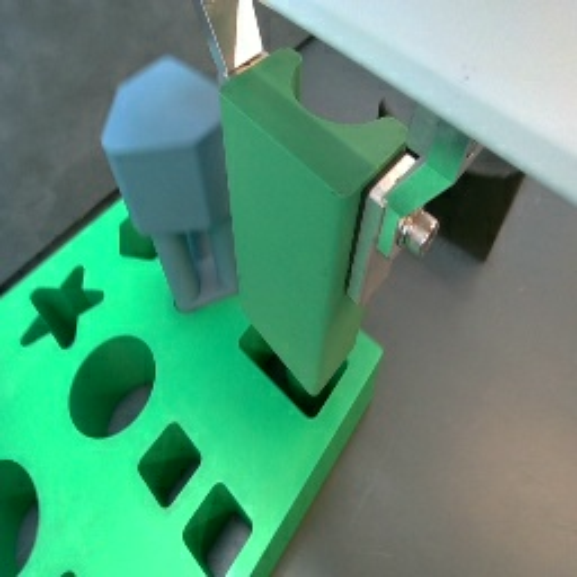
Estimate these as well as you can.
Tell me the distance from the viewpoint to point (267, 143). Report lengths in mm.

118 mm.

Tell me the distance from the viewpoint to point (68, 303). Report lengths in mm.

268 mm.

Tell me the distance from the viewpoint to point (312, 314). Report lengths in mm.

145 mm.

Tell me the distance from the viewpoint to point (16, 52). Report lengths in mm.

332 mm.

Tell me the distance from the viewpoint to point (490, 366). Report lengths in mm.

263 mm.

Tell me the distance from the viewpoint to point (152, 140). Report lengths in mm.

160 mm.

